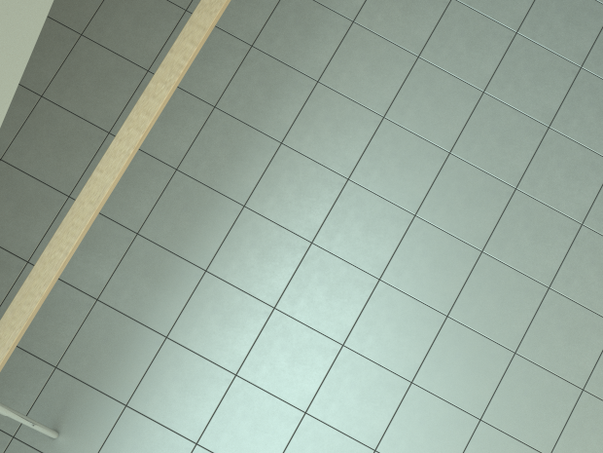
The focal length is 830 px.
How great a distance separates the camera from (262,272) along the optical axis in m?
3.52

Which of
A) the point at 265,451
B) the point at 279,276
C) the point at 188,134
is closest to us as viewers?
the point at 265,451

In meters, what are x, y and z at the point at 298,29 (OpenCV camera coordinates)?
(-0.01, -0.81, 3.94)

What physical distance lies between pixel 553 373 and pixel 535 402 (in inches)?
5.9

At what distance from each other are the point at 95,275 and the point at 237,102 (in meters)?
0.96

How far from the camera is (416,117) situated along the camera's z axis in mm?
3793

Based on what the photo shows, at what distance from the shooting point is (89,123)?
3766mm

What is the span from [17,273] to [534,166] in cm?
222

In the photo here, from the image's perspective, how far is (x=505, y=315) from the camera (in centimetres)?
346

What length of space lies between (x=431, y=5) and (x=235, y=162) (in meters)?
1.13

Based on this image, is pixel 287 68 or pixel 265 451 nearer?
pixel 265 451

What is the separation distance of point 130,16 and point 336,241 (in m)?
1.32

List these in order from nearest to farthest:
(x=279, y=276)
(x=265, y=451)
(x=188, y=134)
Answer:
(x=265, y=451) < (x=279, y=276) < (x=188, y=134)

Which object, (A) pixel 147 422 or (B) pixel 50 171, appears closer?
(A) pixel 147 422

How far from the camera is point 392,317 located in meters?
3.45

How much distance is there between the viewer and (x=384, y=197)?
3653mm

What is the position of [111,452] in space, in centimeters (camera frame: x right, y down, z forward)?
(-76, 88, 323)

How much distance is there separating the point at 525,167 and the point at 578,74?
0.50 metres

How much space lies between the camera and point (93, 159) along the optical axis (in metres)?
3.71

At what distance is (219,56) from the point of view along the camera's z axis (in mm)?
3891

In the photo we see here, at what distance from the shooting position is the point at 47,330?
343 centimetres

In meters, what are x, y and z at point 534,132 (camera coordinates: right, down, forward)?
(1.01, -0.39, 3.77)

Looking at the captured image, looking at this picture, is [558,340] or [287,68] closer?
[558,340]
